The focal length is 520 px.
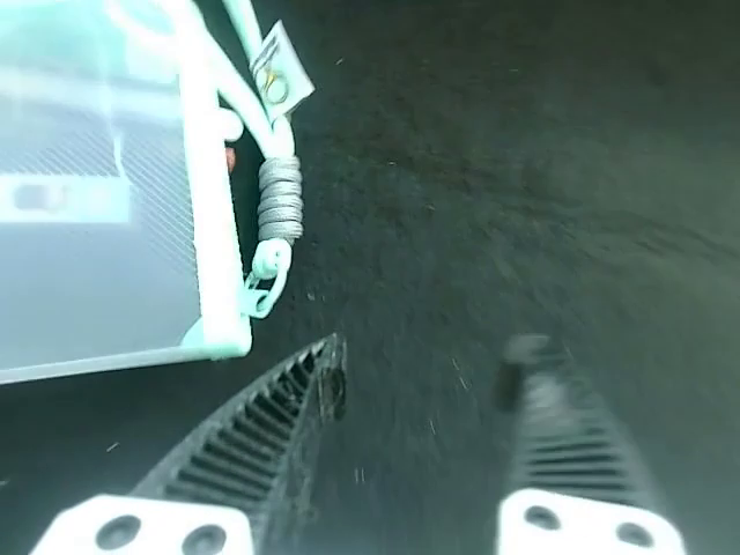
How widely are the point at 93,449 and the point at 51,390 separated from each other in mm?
26

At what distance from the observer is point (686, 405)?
254mm

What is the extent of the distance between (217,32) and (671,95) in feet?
0.78

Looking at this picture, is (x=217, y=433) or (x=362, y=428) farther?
(x=362, y=428)

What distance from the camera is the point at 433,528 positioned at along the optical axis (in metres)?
0.21

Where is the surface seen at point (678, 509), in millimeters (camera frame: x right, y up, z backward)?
(136, -108, -242)

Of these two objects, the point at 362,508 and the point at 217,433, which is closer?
the point at 217,433

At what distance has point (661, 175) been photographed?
10.85 inches

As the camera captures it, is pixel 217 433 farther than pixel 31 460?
No

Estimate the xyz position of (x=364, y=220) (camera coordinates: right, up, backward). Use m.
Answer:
(-0.008, 0.025, -0.230)

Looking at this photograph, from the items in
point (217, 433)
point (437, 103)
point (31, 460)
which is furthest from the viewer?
point (437, 103)

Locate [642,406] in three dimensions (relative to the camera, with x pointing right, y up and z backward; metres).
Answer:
(0.122, -0.061, -0.248)

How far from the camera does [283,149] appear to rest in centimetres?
21.0

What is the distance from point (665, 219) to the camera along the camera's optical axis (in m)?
0.27

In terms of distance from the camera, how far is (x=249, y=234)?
0.21 meters

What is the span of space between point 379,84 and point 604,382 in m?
0.17

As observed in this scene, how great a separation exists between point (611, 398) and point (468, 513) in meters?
0.09

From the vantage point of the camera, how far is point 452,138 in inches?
9.80

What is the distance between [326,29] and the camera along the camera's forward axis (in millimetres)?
240

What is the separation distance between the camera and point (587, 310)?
0.823 ft

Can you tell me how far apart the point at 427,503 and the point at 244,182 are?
15.2 cm

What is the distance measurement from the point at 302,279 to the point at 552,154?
141 mm

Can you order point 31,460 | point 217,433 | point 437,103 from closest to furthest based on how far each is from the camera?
point 217,433
point 31,460
point 437,103
